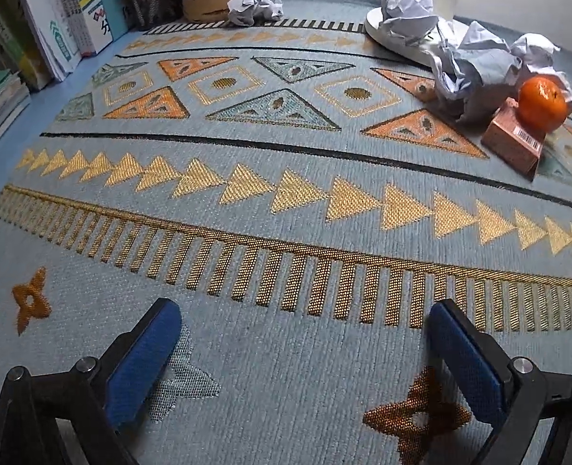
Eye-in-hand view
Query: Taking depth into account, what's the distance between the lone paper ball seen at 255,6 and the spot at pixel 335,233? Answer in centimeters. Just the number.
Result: 26.1
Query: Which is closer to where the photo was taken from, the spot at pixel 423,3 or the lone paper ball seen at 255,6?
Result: spot at pixel 423,3
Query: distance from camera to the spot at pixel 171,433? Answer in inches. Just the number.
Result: 3.6
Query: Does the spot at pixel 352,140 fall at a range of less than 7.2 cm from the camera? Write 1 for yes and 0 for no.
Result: 0
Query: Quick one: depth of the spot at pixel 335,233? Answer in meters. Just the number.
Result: 0.133
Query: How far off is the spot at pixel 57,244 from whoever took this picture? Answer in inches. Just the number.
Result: 5.4
